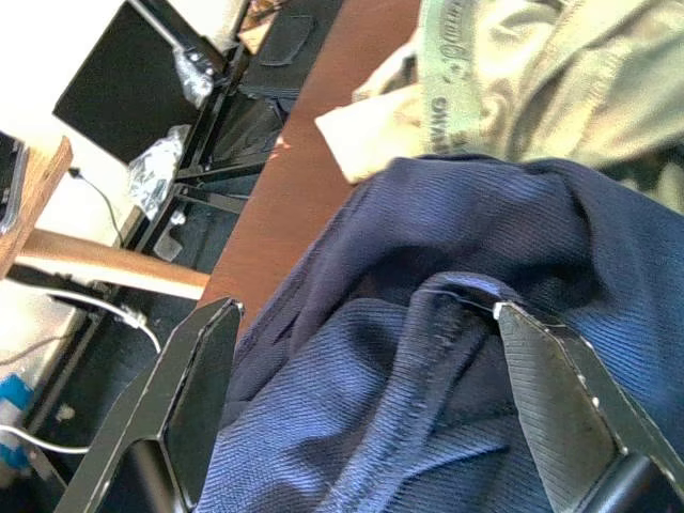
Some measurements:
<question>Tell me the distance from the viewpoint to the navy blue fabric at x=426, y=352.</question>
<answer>12.4 cm.</answer>
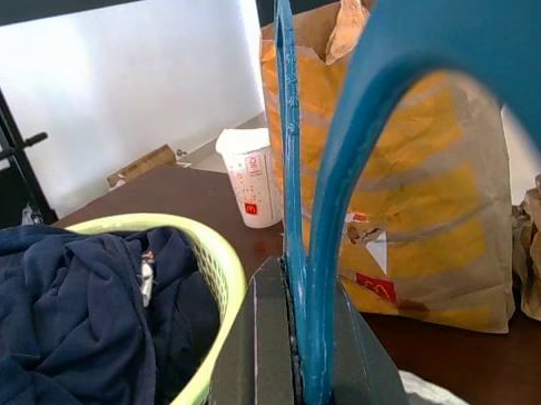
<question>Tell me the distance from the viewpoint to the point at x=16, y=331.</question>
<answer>34.0 cm.</answer>
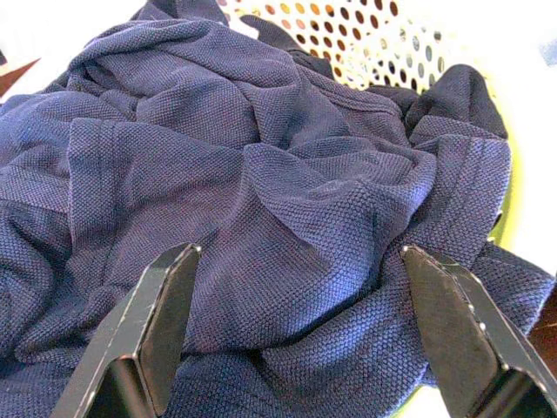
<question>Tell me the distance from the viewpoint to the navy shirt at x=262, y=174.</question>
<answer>12.7 cm.</answer>
